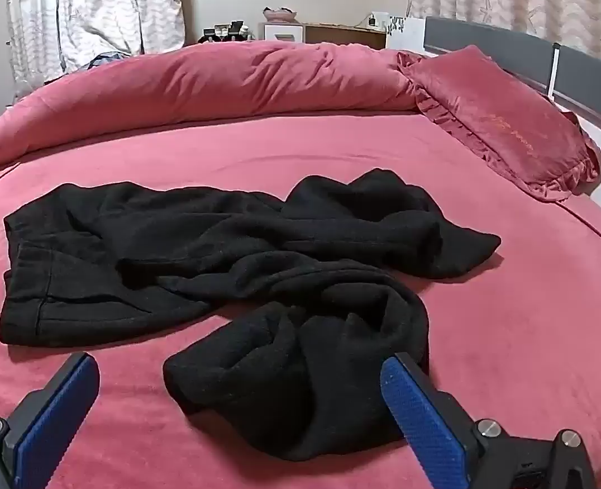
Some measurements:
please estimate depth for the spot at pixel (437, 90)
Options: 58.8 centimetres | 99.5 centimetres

99.5 centimetres

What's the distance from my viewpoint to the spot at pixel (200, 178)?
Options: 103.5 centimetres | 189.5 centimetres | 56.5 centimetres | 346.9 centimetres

56.5 centimetres

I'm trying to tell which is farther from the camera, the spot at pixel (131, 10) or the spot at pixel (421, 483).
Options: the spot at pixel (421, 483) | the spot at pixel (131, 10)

the spot at pixel (131, 10)

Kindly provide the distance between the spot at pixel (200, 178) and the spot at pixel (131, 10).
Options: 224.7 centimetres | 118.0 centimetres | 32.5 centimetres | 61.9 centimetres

224.7 centimetres

